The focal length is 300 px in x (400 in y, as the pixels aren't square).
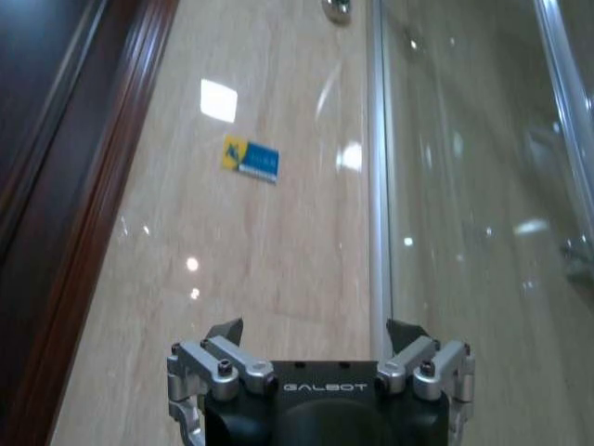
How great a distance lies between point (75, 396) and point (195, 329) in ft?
0.59

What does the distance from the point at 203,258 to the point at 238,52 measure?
15.77 inches

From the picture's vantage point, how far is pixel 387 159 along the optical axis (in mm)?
736

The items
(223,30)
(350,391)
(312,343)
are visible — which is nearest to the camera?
(350,391)

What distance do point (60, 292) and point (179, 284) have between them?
173 millimetres

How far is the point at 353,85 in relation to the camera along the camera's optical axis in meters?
0.82

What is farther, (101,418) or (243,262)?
(243,262)

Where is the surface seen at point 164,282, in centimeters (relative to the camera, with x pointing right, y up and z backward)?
(-23.9, -7.3, -53.0)

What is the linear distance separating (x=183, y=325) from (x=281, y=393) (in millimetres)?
443

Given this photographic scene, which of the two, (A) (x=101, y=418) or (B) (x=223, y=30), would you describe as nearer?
(A) (x=101, y=418)

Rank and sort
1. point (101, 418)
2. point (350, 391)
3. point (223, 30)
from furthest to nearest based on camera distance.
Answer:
point (223, 30) > point (101, 418) > point (350, 391)

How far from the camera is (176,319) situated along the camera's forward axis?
1.697 feet

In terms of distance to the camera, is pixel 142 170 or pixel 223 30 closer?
pixel 142 170

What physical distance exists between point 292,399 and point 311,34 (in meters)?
0.84

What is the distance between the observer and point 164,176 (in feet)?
1.93

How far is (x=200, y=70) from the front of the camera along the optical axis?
68.5cm

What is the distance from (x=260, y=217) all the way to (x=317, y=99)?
0.979 feet

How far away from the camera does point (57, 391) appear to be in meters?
0.43

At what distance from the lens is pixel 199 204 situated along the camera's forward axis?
59.0cm

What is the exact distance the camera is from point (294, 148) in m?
0.70

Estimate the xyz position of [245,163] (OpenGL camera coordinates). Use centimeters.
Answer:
(-11.8, 10.4, -64.8)

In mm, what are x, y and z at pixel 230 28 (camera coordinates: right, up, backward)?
(-173, 371, -746)

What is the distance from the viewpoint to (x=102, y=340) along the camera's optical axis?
47.8 centimetres
